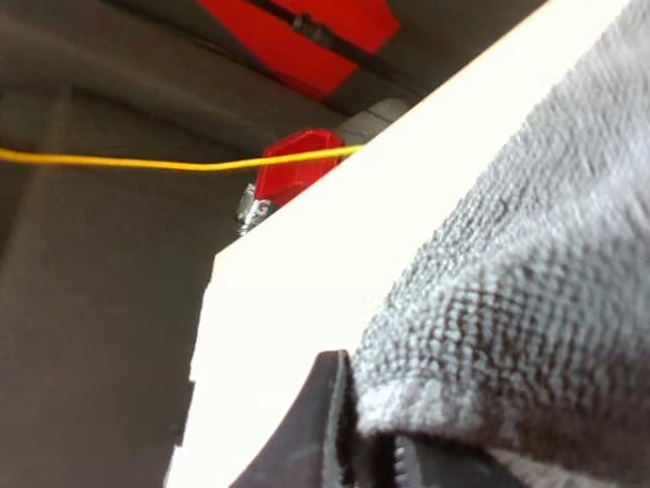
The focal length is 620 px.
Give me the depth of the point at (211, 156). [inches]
48.6 inches
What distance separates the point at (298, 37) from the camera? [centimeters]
111.8 centimeters
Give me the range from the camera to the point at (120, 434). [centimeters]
108.9 centimeters
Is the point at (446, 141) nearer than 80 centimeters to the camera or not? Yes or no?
yes
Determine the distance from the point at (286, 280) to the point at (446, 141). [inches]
8.0 inches
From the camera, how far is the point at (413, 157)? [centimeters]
44.1 centimeters
